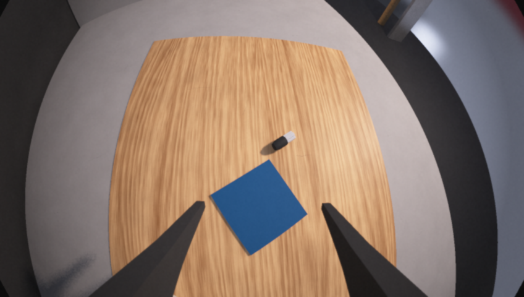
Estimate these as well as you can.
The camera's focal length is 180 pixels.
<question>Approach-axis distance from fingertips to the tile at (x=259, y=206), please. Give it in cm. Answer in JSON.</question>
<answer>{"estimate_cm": 10}</answer>
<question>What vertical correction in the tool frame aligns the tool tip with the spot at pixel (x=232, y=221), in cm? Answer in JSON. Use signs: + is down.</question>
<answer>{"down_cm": 8}</answer>
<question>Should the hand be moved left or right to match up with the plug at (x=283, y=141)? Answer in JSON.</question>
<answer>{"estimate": "right"}</answer>
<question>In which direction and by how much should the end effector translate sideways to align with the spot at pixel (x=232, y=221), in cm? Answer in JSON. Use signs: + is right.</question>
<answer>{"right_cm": -4}</answer>
